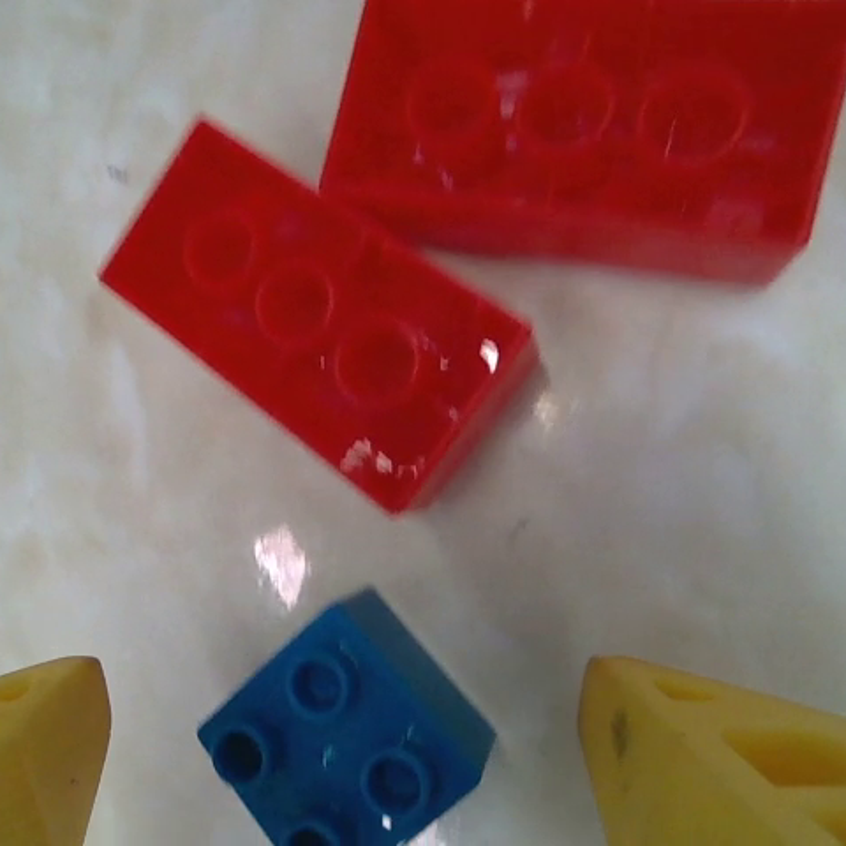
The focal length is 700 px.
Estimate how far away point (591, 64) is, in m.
0.092
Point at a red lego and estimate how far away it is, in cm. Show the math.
Position in the image: (635, 133)
Opposite edges: (346, 89), (831, 144)
Size in pixels = √((831 − 346)² + (144 − 89)²) = 488 px
Actual size ≈ 6.3 cm
Depth = focal length × actual size ÷ size in pixels = 700 × 6.3 ÷ 488 = 9.0 cm
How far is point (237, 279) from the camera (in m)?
0.107
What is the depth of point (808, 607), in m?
0.098
